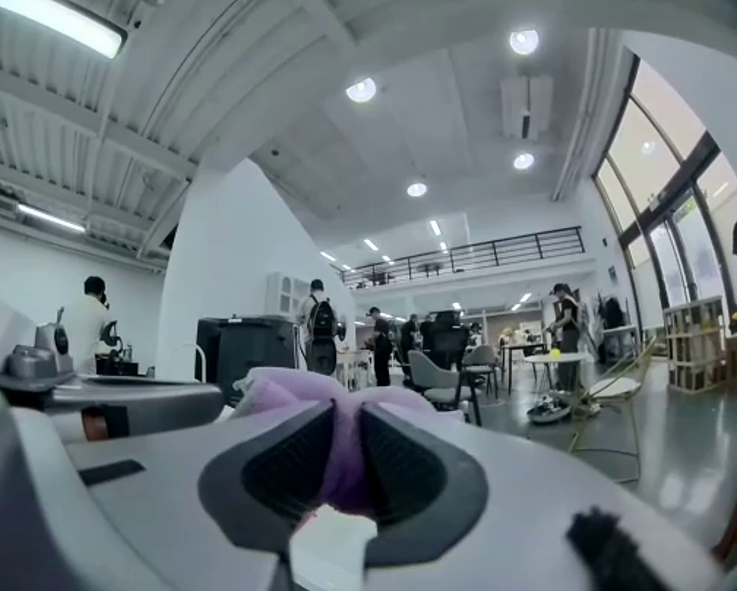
- Looking at this photo, what's the depth of point (154, 237)? Give it in meters. Roughly is fine. Reply in plain English.
- In this image, the depth of point (154, 237) is roughly 2.4 m.
- Is point (534, 144) less than 2 m out from the lens? (Y/N)
- N
- Compare the depth of point (306, 272) and point (429, 262); which is closer to the camera? Reply in plain English.
- Of point (306, 272) and point (429, 262), the camera is closer to point (306, 272).
- Estimate the real-world distance between point (534, 144) and point (429, 262). Give it in meters. Roughly is fine. Reply in plain English.
- A string stretched from point (534, 144) to point (429, 262) would measure 4.5 m.
- Compare the depth of point (437, 114) and point (233, 382); which is closer to the camera? Reply in plain English.
- Out of point (437, 114) and point (233, 382), closest to the camera is point (233, 382).
- Checking: how far is point (316, 214) from my camera right now? Give it in meters. Roughly is fine. Reply in plain English.
- The distance from the camera to point (316, 214) is 7.7 m.
